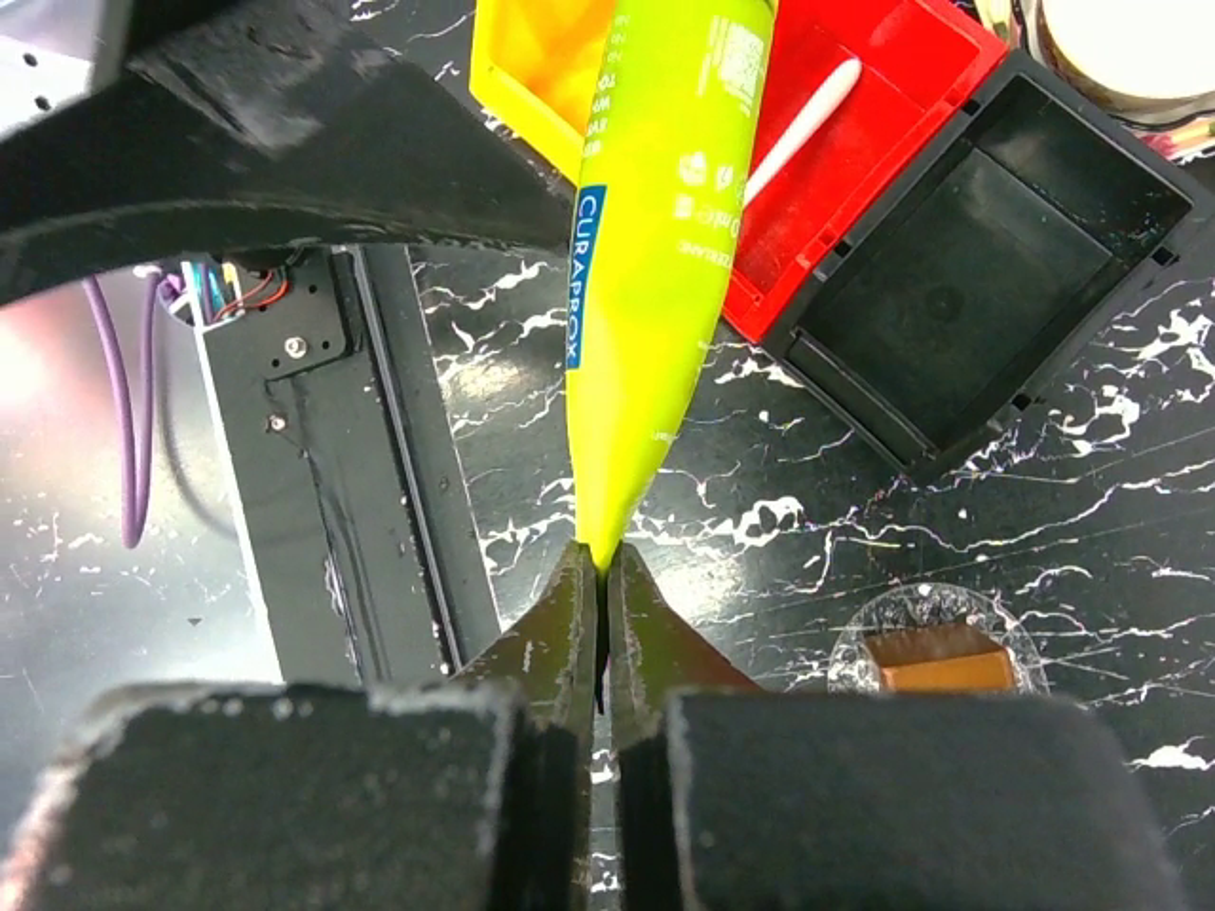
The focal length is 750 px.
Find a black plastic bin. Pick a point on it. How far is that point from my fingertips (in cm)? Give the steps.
Where the fingertips would meet: at (606, 560), depth ≈ 14.9 cm
Black plastic bin: at (1035, 219), depth ≈ 41.6 cm
Ahead = object depth - fingertip depth = 41.6 - 14.9 = 26.7 cm
Right of the fingertips ≈ 24.0 cm
Down from the fingertips ≈ -15.8 cm
Straight-line distance = sqrt(ahead^2 + right^2 + down^2) = sqrt(26.7^2 + 24.0^2 + (-15.8)^2) = 39.2 cm
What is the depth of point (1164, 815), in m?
0.400
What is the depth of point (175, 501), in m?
0.530
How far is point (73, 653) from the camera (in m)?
0.545
